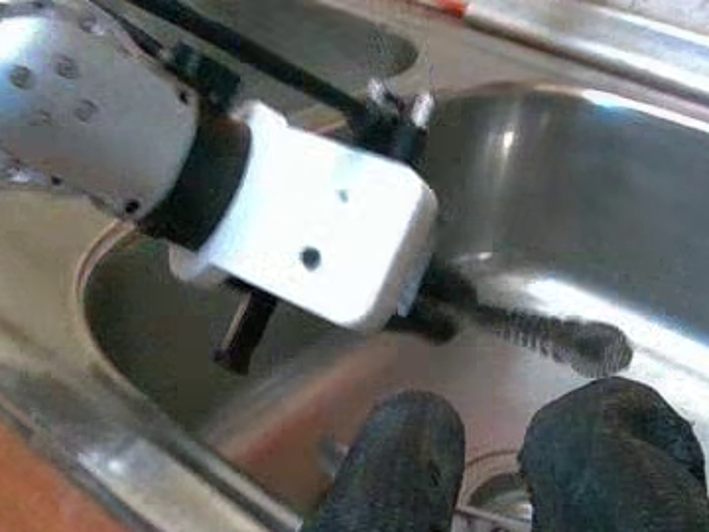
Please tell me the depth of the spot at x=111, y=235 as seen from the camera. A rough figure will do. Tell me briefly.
I'd estimate 12 inches.
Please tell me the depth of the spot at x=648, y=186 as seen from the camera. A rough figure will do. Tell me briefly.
I'd estimate 19 inches.
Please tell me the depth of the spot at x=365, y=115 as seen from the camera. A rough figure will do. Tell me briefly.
I'd estimate 9 inches.
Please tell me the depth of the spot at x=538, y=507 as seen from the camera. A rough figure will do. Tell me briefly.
I'd estimate 3 inches.
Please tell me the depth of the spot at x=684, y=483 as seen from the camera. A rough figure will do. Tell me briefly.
I'd estimate 3 inches.
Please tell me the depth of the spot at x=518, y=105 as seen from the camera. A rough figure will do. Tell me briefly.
I'd estimate 20 inches.
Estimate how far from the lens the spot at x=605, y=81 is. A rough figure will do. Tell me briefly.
Roughly 20 inches.
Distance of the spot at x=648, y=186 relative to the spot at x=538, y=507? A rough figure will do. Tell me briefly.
About 17 inches apart.
